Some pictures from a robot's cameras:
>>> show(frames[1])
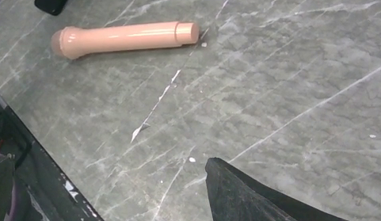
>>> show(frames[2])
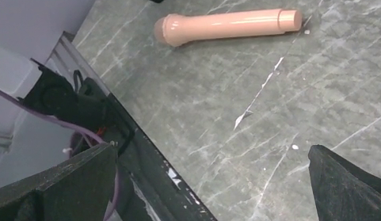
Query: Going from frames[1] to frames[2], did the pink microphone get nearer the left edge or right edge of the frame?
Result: Right edge.
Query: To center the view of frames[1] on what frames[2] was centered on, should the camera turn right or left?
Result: Left.
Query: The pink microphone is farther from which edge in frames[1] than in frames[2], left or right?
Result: Right.
